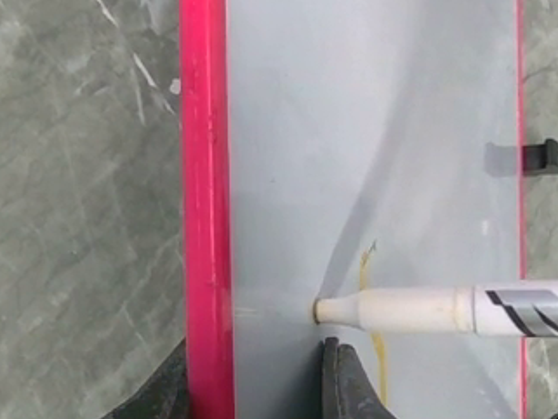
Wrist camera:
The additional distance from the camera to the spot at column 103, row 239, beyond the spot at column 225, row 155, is 20.9cm.
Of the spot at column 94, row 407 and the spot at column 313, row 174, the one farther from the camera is the spot at column 94, row 407.
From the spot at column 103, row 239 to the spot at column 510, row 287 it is 22.5cm.
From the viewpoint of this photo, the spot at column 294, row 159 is 13.7cm away.
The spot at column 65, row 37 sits 32.1cm from the camera.
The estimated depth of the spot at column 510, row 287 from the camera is 12.7cm.
